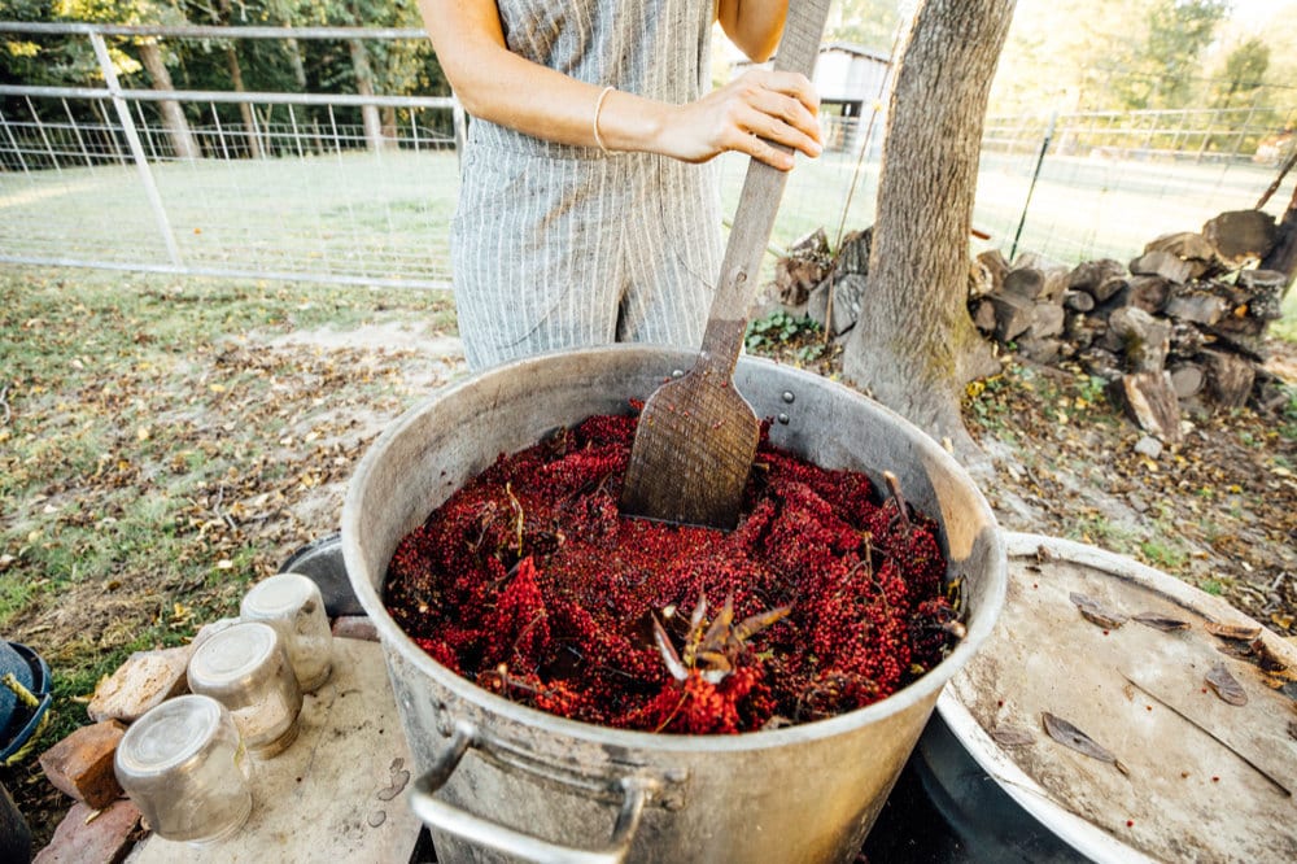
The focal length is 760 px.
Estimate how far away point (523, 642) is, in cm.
48.6
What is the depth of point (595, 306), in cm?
77.7
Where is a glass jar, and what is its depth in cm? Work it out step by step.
Location: (187, 769)
Opposite edges: (158, 705), (218, 840)
Apparent size = √((218 − 158)² + (840 − 705)²) = 148 px
True size ≈ 11.7 cm
Depth = focal length × true size / apparent size = 760 × 11.7 / 148 = 60.1 cm
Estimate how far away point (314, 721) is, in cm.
73.1
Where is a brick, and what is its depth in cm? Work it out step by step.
Location: (140, 685)
Opposite edges: (90, 715), (192, 650)
Apparent size = √((192 − 90)² + (715 − 650)²) = 121 px
True size ≈ 11.6 cm
Depth = focal length × true size / apparent size = 760 × 11.6 / 121 = 72.9 cm
